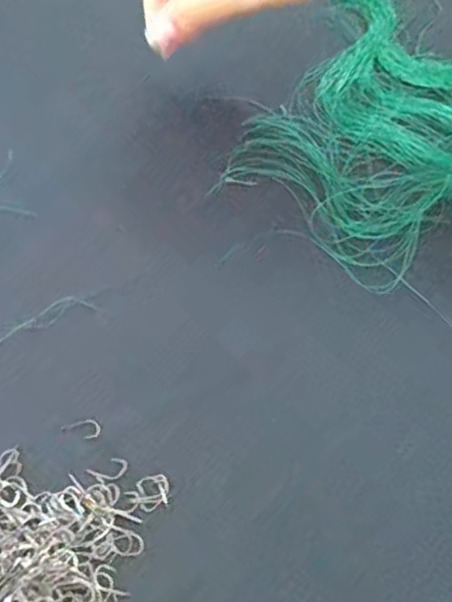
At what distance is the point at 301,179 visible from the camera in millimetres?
302

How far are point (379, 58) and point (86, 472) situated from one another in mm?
253

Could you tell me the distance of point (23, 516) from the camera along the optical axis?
22.9cm

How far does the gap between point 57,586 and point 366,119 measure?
241mm

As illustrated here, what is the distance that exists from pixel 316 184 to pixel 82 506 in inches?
6.70

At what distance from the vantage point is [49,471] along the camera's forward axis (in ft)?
0.781

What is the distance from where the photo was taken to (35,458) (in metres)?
0.241

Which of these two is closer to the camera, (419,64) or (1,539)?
(1,539)

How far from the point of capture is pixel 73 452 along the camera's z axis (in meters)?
0.241

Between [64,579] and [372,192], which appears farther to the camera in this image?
[372,192]

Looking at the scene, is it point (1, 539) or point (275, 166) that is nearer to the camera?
point (1, 539)

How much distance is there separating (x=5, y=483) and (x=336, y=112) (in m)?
0.223

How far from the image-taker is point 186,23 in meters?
0.274

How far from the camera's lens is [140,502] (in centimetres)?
23.0

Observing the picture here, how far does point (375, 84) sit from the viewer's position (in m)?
0.330

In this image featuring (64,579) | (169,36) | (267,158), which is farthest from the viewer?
(267,158)

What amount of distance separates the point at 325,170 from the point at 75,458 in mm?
168

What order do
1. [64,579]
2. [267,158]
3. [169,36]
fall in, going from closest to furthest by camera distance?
[64,579]
[169,36]
[267,158]

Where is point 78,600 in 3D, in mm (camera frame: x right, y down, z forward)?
(-46, 94, 213)

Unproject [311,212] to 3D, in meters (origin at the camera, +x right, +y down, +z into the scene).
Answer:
(0.039, -0.041, 0.293)

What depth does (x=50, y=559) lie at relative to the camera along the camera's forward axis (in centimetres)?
22.0

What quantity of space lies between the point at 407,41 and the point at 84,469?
276mm

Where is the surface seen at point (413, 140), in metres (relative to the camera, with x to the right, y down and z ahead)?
(0.091, -0.079, 0.308)
